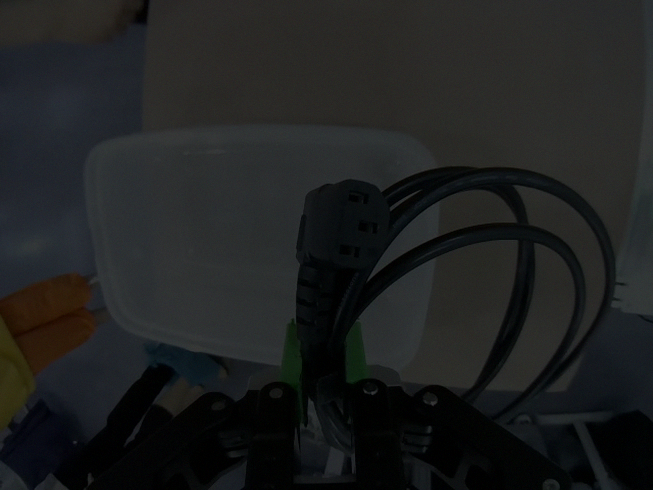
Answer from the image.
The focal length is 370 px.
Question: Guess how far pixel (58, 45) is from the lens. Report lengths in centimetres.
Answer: 127 cm

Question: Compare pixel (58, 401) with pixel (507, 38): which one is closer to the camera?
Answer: Pixel (507, 38)

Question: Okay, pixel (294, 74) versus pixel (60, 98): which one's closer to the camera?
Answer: Pixel (294, 74)

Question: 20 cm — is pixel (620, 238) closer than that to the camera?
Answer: No

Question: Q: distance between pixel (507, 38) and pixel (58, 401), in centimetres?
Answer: 334 cm

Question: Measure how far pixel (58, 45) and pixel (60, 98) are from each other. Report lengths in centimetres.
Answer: 28 cm

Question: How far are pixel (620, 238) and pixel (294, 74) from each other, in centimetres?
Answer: 42 cm

